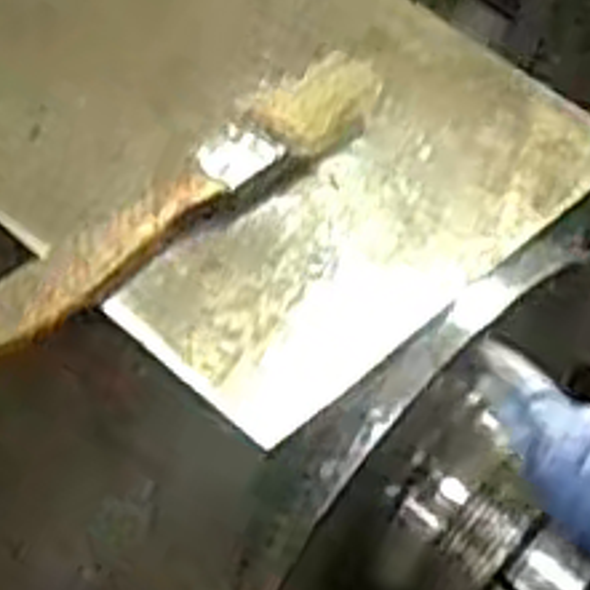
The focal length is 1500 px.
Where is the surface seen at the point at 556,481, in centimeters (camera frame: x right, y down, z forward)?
(5.3, 3.8, 31.5)

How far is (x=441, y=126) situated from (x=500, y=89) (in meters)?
0.026

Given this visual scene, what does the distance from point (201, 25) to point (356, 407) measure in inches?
6.16

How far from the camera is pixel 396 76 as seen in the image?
0.427 metres

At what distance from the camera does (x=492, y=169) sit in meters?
0.413

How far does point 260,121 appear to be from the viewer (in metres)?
0.394

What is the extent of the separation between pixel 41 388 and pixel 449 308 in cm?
22.8

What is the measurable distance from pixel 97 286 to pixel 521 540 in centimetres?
12.9

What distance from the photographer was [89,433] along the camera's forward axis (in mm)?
581

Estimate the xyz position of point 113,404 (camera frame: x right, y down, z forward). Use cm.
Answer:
(-7.1, 4.3, 58.3)

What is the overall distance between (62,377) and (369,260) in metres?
0.212

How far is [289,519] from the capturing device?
367mm

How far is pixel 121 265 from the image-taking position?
364 mm

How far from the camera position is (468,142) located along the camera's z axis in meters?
0.418

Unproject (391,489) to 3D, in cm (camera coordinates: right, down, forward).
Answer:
(2.5, 5.1, 40.0)

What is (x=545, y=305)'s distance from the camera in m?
0.660

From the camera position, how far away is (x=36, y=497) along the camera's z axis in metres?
0.574
